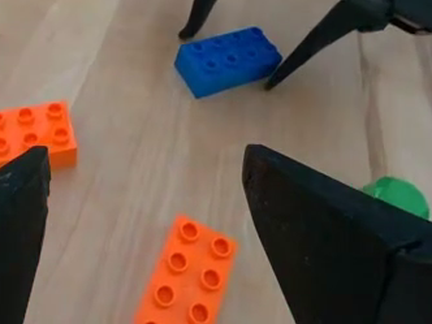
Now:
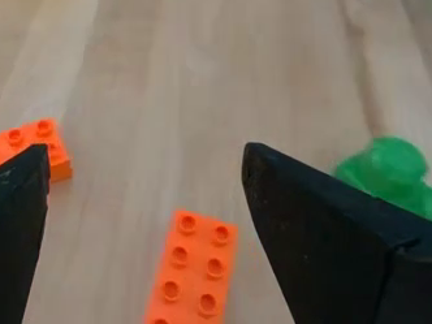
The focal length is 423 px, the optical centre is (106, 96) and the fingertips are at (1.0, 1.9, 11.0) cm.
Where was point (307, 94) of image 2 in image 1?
[317, 121]
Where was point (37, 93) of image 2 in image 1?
[50, 74]
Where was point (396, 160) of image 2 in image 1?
[397, 199]
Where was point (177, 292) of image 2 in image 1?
[172, 298]
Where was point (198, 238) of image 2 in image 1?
[198, 248]
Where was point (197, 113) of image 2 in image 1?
[207, 123]
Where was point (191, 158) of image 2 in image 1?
[198, 165]
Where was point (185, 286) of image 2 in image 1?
[180, 294]
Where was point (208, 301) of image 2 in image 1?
[201, 311]
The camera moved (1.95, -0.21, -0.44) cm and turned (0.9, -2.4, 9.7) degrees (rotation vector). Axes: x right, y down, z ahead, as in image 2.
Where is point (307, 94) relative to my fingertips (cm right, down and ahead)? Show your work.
Match in image 1: (317, 121)
Lens distortion: small
Without the rotation = (317, 121) rotated by (-0.9, 2.4, -9.7) degrees = (341, 90)
Disparity in x = 341 - 307 = 34 px
Pixels from centre = 341 - 106 = 235 px
Depth = (focal length * move right - pixels from centre * move ahead) / disparity = (423 * 1.95 - 235 * (-0.44)) / 34 = (824.85 - (-103.4)) / 34 = 928.25 / 34 = 27.3 cm
Right of the camera = (x - centre x) * depth / focal length = (307 - 106) * 27.3 / 423 = 13.0 cm
Down from the camera = (y - centre y) * depth / focal length = (94 - 96) * 27.3 / 423 = -0.1 cm
From the fingertips = (right, down, depth) - fingertips = (13.0, -0.1, 27.3) - (1.0, 1.9, 11.0) = (12.0, -2.0, 16.3) cm
If I closed now, would that point be between the fingertips? no
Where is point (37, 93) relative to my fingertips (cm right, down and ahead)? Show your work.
Match in image 1: (50, 74)
Lens distortion: small
Without the rotation = (50, 74) rotated by (-0.9, 2.4, -9.7) degrees = (66, 89)
Disparity in x = 66 - 37 = 29 px
Pixels from centre = 66 - 106 = -40 px
Depth = (focal length * move right - pixels from centre * move ahead) / disparity = (423 * 1.95 - (-40) * (-0.44)) / 29 = (824.85 - 17.6) / 29 = 807.25 / 29 = 27.8 cm
Right of the camera = (x - centre x) * depth / focal length = (37 - 106) * 27.8 / 423 = -4.5 cm
Down from the camera = (y - centre y) * depth / focal length = (93 - 96) * 27.8 / 423 = -0.2 cm
From the fingertips = (right, down, depth) - fingertips = (-4.5, -0.2, 27.8) - (1.0, 1.9, 11.0) = (-5.5, -2.1, 16.8) cm
If I closed now, would that point be between the fingertips? no
